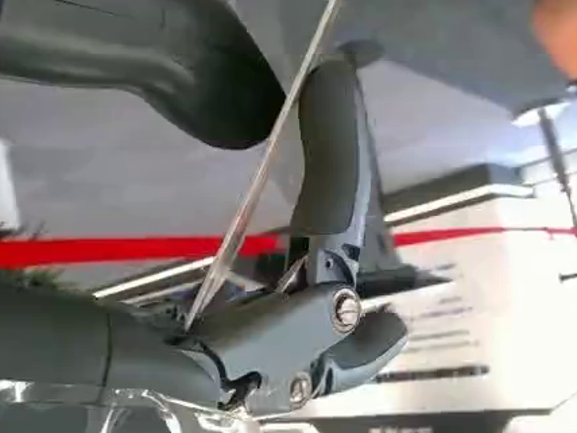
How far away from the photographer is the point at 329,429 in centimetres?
661.8

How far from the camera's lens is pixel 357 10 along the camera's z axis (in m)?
2.195

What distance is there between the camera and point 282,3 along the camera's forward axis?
1339 mm

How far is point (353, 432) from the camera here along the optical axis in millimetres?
6428

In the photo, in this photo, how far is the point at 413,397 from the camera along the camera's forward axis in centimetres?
600.8

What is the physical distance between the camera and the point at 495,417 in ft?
18.030

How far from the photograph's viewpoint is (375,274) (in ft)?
4.148

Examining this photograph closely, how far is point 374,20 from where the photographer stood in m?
2.323
